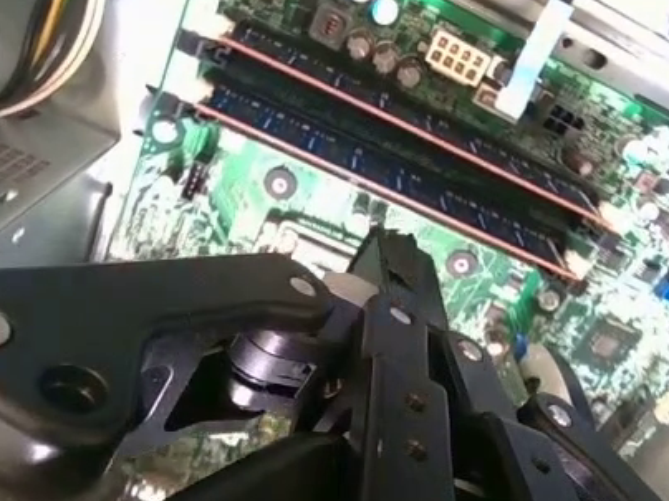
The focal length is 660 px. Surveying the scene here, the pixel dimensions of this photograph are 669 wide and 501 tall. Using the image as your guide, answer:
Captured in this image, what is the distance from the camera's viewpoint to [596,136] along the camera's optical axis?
226 millimetres

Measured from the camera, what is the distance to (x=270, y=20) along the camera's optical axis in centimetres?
21.8

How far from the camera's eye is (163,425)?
94 millimetres

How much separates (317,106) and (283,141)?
2.7 cm

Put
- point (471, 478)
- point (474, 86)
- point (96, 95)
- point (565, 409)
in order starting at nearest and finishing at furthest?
1. point (471, 478)
2. point (565, 409)
3. point (474, 86)
4. point (96, 95)

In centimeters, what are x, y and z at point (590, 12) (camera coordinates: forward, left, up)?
(22.5, -8.8, 8.2)

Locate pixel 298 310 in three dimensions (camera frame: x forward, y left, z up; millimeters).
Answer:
(107, 6, -10)

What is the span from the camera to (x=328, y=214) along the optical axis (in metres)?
0.25

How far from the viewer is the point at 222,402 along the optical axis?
0.10 meters

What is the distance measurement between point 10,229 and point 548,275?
0.604 ft

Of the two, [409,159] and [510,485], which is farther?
[409,159]

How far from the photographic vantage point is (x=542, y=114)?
22.3 centimetres

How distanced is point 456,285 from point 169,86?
126 mm

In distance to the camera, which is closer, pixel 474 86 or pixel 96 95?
pixel 474 86

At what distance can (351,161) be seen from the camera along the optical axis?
21.2 centimetres

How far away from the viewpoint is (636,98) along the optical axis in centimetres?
22.6

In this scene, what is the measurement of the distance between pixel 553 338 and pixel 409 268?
0.14 m

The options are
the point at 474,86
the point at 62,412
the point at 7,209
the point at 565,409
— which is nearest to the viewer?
the point at 62,412

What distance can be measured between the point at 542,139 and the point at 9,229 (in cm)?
16.8

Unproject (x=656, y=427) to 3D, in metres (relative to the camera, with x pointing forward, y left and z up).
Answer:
(0.280, -0.145, -0.079)

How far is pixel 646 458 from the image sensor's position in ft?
0.92

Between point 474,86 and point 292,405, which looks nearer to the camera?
point 292,405

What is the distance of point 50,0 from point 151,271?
0.535ft
